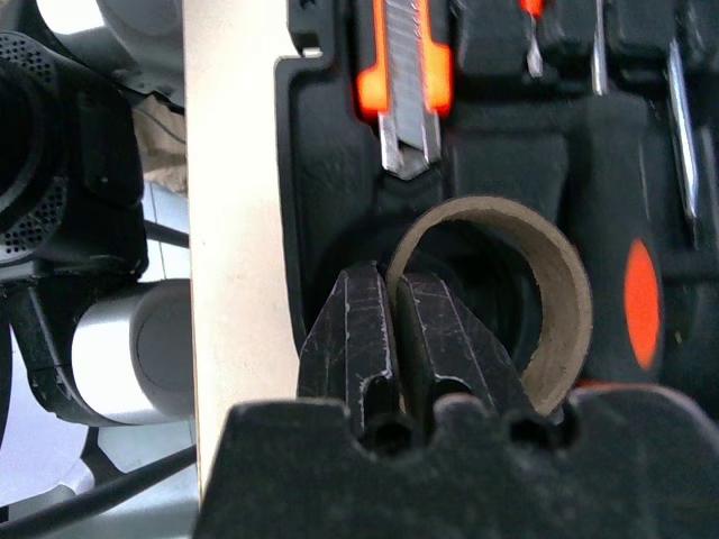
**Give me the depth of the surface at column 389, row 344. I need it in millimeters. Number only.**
68

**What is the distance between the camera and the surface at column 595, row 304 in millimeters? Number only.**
111

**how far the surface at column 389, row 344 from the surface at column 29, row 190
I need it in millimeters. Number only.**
209

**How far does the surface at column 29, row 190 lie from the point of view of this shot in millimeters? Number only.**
202

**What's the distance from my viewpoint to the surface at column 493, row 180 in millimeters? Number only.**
118

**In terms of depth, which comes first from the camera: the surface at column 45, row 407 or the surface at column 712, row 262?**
surface at column 712, row 262

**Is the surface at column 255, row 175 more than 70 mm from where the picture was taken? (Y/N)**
Y

